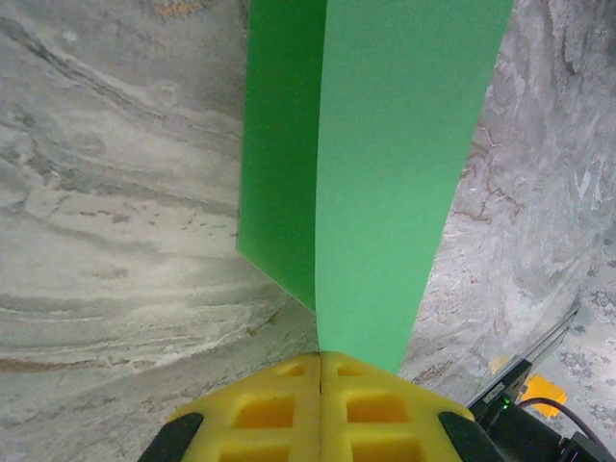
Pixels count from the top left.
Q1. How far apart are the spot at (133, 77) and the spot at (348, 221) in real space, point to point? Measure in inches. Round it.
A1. 2 in

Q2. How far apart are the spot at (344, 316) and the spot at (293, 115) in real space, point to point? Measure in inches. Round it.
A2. 2 in

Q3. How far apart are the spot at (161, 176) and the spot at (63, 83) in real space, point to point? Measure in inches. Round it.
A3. 1 in

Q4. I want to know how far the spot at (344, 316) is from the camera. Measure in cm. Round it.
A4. 10 cm

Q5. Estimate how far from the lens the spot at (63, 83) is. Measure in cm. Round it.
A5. 6 cm

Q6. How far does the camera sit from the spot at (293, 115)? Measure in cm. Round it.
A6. 7 cm

